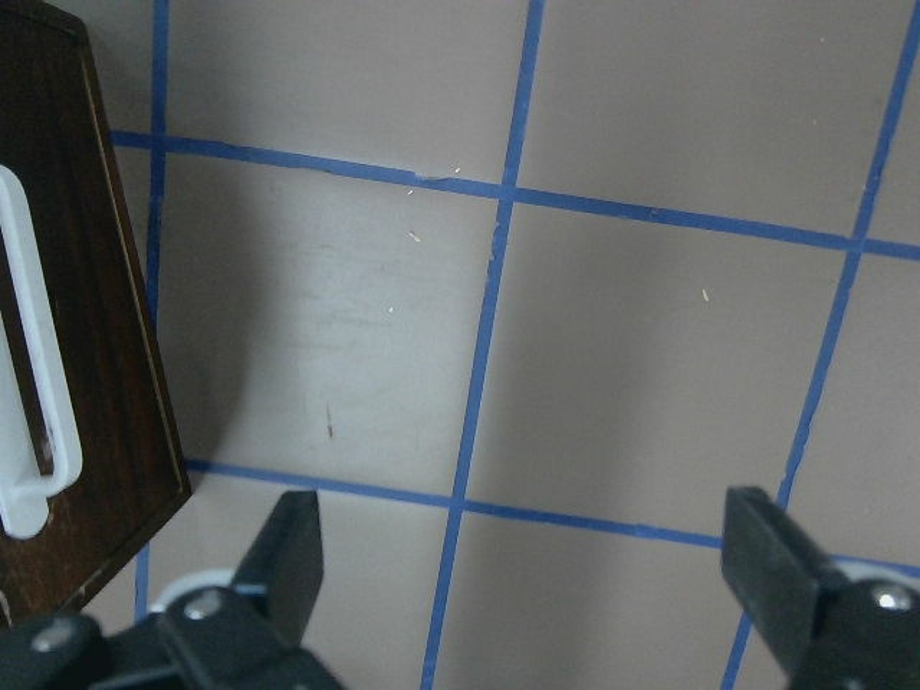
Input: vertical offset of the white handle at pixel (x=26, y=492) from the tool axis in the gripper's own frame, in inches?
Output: It's 2.7 in down.
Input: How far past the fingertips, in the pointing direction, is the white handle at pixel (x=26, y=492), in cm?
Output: 15.4 cm forward.
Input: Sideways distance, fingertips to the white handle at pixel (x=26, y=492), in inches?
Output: I'd say 9.2 in to the left.
